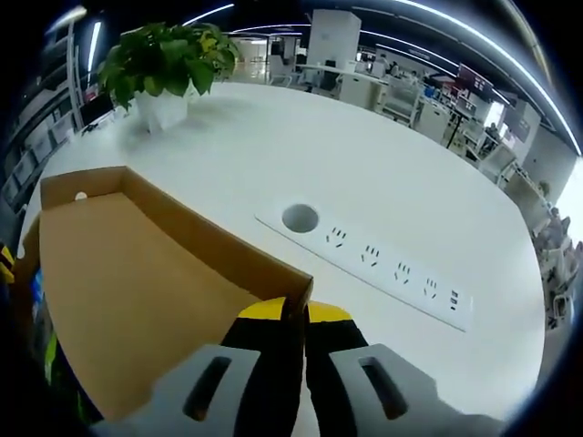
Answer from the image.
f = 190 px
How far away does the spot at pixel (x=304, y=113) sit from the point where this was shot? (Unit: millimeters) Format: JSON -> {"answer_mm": 461}
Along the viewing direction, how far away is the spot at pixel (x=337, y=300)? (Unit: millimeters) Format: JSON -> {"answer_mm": 154}
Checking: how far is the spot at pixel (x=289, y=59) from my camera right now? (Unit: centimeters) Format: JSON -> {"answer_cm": 390.1}
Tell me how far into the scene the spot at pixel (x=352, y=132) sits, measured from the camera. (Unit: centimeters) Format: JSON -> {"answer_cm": 40.1}
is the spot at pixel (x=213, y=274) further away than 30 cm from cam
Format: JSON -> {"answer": false}
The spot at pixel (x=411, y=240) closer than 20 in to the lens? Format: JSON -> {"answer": true}
